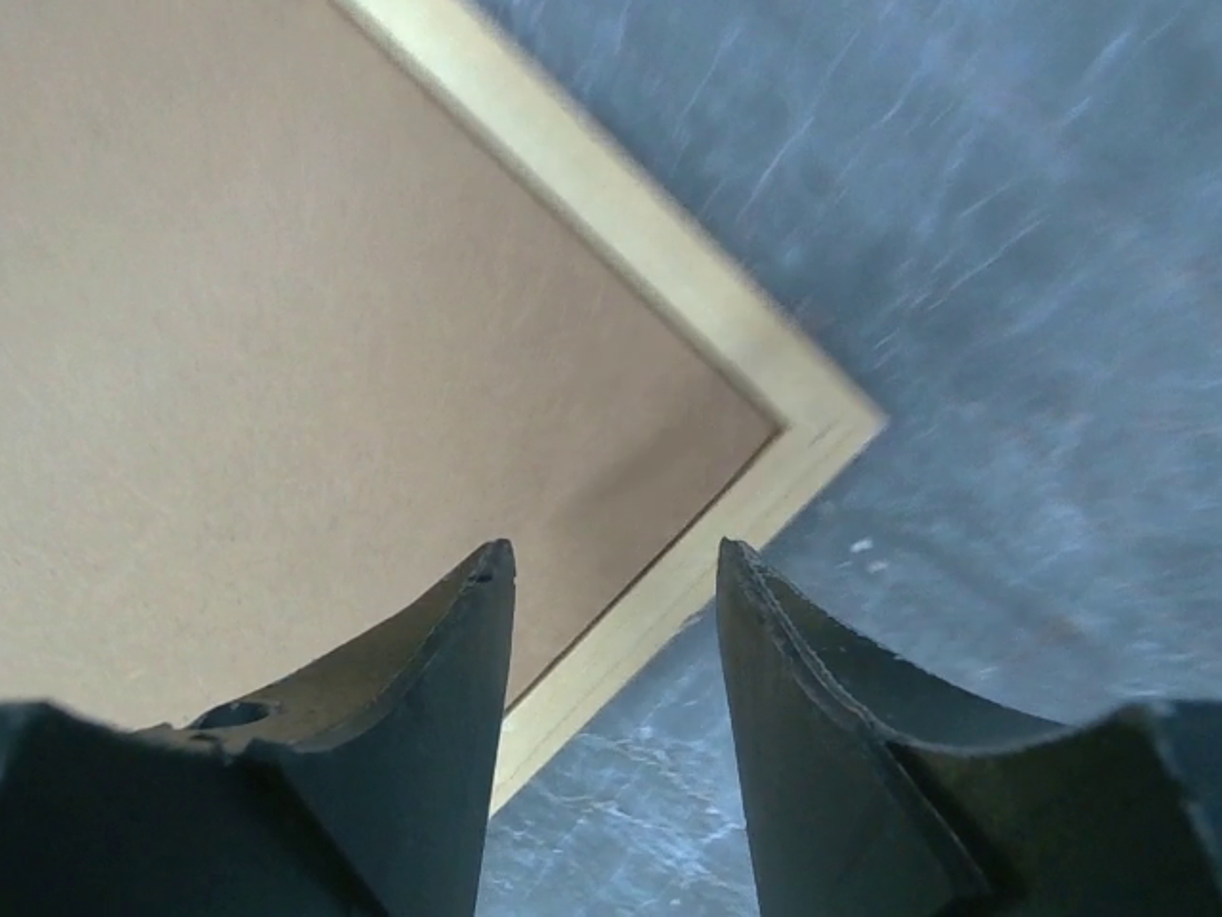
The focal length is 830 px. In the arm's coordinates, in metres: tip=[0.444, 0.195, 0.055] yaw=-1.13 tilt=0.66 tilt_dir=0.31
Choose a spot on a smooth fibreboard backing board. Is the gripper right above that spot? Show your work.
Smooth fibreboard backing board: pixel (245, 354)
Spot straight below the gripper: (598, 500)
Offset right in the picture ≈ -0.075 m
Offset up in the picture ≈ 0.034 m
Picture right, in the arm's axes = (cos(yaw), sin(yaw)) = (cos(-1.13), sin(-1.13)) = (0.427, -0.904)
Picture up, in the arm's axes = (-sin(yaw), cos(yaw)) = (0.904, 0.427)
Move = offset right × picture right + offset up × picture up = -0.075 × (0.427, -0.904) + 0.034 × (0.904, 0.427) = (-0.001, 0.082) m
New position = tip + move = (0.444, 0.195) + (-0.001, 0.082) = (0.443, 0.277) m
Length of the move = √((-0.001)² + 0.082²) = 0.082 m
Lined up (within 0.02 m)? 0.082 ≥ 0.02, so no
